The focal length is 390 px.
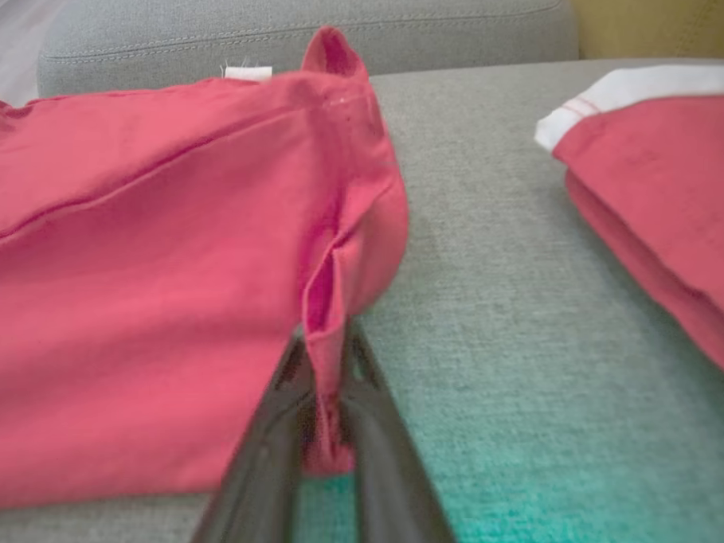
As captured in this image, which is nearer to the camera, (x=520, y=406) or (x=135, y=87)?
(x=520, y=406)

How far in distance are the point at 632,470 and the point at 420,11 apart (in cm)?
38.5

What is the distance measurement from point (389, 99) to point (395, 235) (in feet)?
0.365

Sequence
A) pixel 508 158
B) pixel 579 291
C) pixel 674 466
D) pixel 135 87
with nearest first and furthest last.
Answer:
pixel 674 466, pixel 579 291, pixel 508 158, pixel 135 87

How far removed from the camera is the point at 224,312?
3.99 inches

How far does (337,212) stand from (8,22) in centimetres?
198.0

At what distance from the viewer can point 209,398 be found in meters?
0.090

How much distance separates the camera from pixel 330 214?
0.372ft

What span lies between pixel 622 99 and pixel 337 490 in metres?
0.136

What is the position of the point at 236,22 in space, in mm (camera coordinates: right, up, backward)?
(-113, 223, -355)

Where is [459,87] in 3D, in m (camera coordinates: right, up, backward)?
(0.049, 0.093, -0.213)

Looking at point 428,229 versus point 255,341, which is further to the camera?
point 428,229

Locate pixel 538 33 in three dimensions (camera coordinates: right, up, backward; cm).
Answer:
(16.1, 21.7, -38.7)

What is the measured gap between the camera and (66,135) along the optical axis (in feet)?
0.587

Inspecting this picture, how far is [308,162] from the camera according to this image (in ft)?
0.372

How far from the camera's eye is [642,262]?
10.7 cm

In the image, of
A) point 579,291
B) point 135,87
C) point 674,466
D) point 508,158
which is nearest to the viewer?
point 674,466

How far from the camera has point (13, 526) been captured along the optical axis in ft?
0.238

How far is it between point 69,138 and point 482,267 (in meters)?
0.194

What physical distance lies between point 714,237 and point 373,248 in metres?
0.080

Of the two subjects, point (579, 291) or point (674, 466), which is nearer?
point (674, 466)

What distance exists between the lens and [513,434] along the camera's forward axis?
9.0cm

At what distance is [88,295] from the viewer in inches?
4.24
